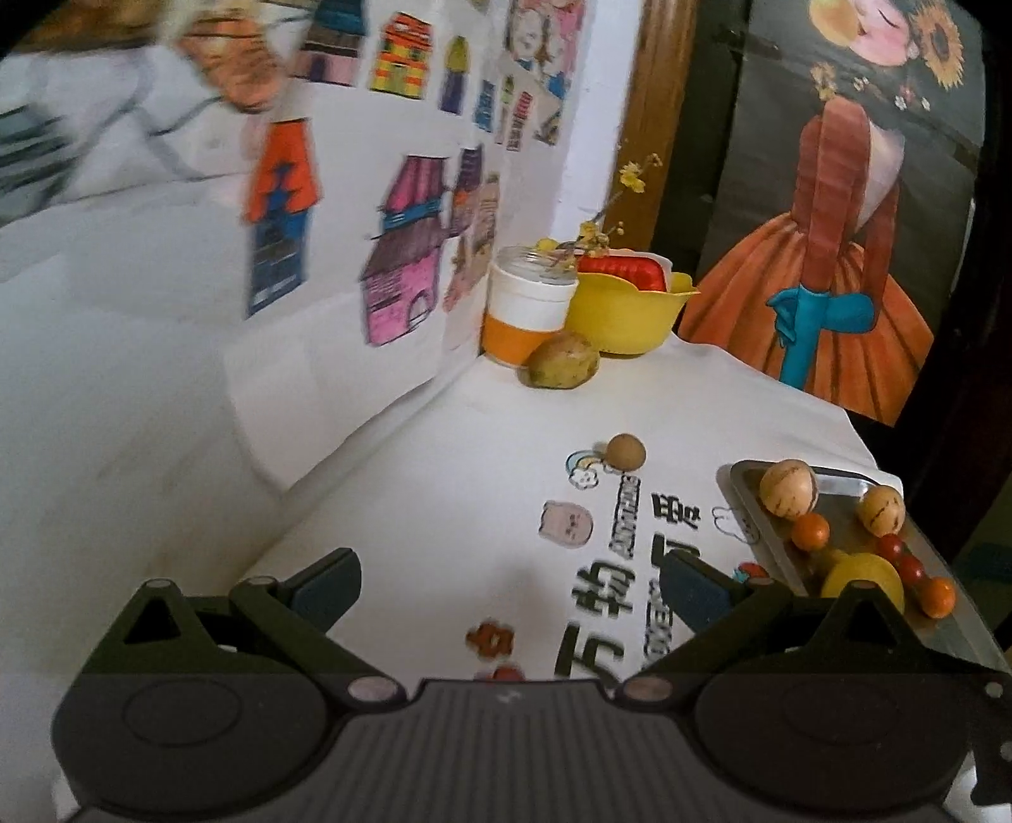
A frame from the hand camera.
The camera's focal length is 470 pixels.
If the camera photo were rotated 360 degrees, which side of the orange-and-white jar located at 532,290 would the tan fruit located at 789,490 appear on: right or left?
[A] left
[B] right
[B]
Sliding the tan fruit located at 789,490 straight sideways in the image until it meets the orange-and-white jar located at 532,290, which direction would it travel: left or right?
[A] right
[B] left
[B]
Adding atmospheric haze in post, where far objects fade toward gray, which of the orange-and-white jar located at 532,290 or the orange dress located at 809,247 would keep more of its original color?
[A] the orange-and-white jar
[B] the orange dress
[A]
A gripper starting at the camera moves straight at a fixed speed. Which of the orange dress located at 809,247 or the tan fruit located at 789,490 takes less time to reach?
[A] the tan fruit
[B] the orange dress
[A]
To fix the centring error on the metal tray located at 792,564, should the camera be rotated right or left?
[A] left
[B] right
[B]
